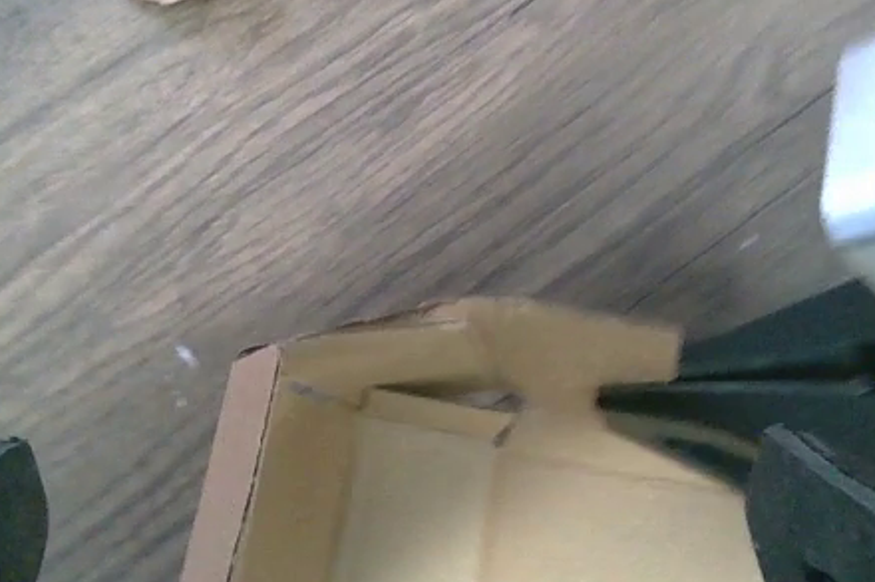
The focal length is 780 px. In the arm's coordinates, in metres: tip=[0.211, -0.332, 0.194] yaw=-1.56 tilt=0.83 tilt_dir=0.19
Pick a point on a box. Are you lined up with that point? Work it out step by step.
Box: at (426, 499)
Spot straight below the gripper: (500, 498)
Gap right in the image ~ -0.025 m
Gap up in the image ~ 0.000 m
Image right, in the arm's axes = (cos(yaw), sin(yaw)) = (cos(-1.56), sin(-1.56)) = (0.011, -1.000)
Image up, in the arm's axes = (-sin(yaw), cos(yaw)) = (1.000, 0.011)
Move = gap right * image right + gap up * image up = -0.025 * (0.011, -1.000) + 0.000 * (1.000, 0.011) = (0.000, 0.025) m
New position = tip + move = (0.211, -0.332) + (0.000, 0.025) = (0.211, -0.307) m
Length of the move = sqrt(0.000**2 + 0.025**2) = 0.025 m
Lined up (within 0.02 m)? 0.025 >= 0.02, so no
